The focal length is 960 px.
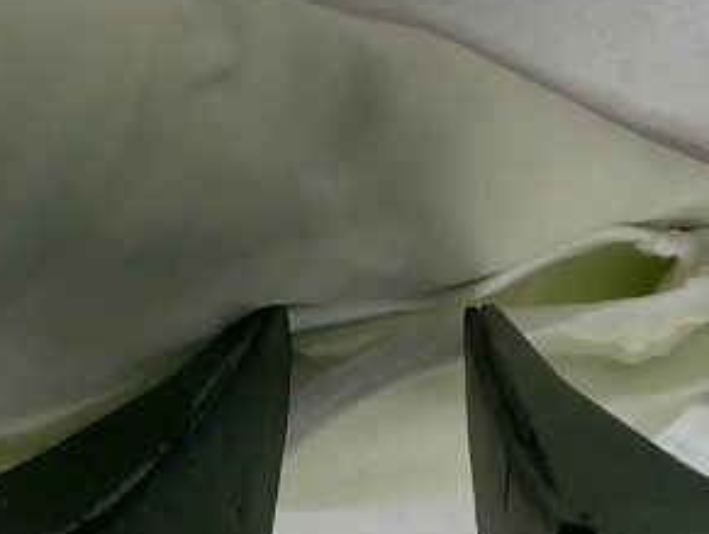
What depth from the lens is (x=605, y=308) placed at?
6.64 inches

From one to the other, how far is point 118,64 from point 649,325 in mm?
120

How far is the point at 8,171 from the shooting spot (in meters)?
0.10

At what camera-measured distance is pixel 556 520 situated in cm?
6.9

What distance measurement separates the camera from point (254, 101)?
10.9 cm

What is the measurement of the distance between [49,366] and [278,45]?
1.97 inches

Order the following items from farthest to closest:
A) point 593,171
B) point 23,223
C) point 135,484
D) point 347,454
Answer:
point 347,454, point 593,171, point 23,223, point 135,484

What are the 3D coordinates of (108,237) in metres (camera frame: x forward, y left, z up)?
(0.111, 0.028, 0.003)

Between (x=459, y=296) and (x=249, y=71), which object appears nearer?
(x=249, y=71)

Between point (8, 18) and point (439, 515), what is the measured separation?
8.30 inches

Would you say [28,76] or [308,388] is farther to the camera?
[308,388]

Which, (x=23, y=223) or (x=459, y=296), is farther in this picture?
(x=459, y=296)

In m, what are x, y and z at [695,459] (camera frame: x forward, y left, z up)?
(0.337, -0.121, -0.068)

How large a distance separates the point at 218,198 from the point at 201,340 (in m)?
0.03

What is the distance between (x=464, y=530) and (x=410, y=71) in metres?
0.20

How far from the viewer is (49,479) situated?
0.09 m

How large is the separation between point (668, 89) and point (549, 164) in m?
0.03

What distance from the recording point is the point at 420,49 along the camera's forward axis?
11.9cm

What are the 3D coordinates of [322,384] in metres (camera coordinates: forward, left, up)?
(0.152, 0.005, -0.018)

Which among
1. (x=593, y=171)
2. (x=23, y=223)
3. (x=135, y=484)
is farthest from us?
(x=593, y=171)

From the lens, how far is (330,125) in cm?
11.7

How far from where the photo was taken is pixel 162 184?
10.9 centimetres

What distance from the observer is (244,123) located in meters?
0.11
